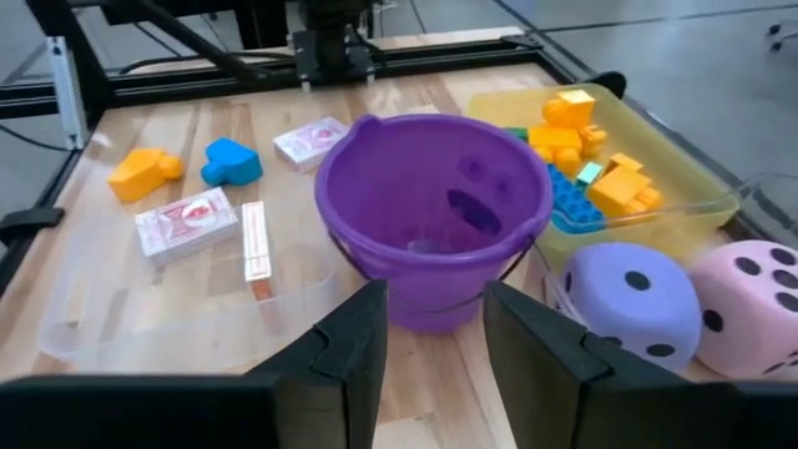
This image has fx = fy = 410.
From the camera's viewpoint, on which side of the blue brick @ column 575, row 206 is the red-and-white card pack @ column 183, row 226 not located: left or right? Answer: right
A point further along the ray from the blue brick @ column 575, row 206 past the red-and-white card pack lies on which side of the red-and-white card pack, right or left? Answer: left
